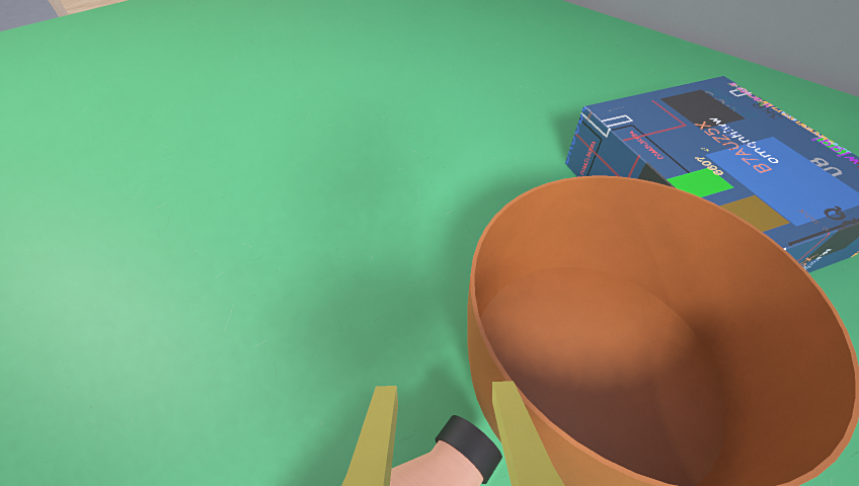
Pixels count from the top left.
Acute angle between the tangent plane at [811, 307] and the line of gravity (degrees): 0
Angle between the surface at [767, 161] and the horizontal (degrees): 0
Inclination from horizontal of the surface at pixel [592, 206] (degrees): 88
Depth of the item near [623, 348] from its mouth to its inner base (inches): 3.2
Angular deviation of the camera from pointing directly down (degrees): 40
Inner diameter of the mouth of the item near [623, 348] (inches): 6.4
